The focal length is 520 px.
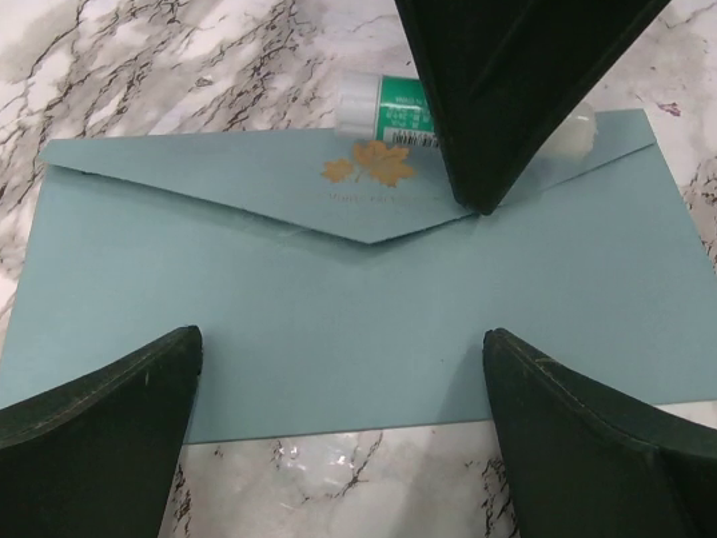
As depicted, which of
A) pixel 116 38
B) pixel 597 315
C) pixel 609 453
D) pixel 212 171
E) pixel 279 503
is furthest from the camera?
pixel 116 38

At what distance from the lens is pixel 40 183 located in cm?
18.5

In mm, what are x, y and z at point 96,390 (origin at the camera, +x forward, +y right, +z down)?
(97, -49, 23)

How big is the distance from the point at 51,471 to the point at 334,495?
7.5 cm

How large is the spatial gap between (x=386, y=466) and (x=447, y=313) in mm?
49

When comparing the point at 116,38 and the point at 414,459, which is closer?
the point at 414,459

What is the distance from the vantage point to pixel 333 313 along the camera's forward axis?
0.159 meters

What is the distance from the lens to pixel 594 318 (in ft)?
0.518

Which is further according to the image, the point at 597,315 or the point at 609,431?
the point at 597,315

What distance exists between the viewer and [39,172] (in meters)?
0.187

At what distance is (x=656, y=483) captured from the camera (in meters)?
0.062

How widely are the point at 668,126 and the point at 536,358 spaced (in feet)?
0.442

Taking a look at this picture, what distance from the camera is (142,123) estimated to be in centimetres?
19.8

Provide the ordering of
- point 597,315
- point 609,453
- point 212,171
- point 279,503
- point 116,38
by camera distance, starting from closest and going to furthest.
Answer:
1. point 609,453
2. point 279,503
3. point 597,315
4. point 212,171
5. point 116,38

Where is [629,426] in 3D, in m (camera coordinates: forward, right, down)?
(0.077, 0.041, 0.024)

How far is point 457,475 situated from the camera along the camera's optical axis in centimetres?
13.7

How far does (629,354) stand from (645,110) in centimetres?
10.4

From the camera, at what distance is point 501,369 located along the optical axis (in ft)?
0.429

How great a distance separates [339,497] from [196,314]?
68mm

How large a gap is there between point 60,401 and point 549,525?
0.092m

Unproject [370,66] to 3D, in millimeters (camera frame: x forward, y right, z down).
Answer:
(213, 5, -82)

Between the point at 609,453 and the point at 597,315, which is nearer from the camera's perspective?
the point at 609,453

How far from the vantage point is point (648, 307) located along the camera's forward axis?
0.523 ft
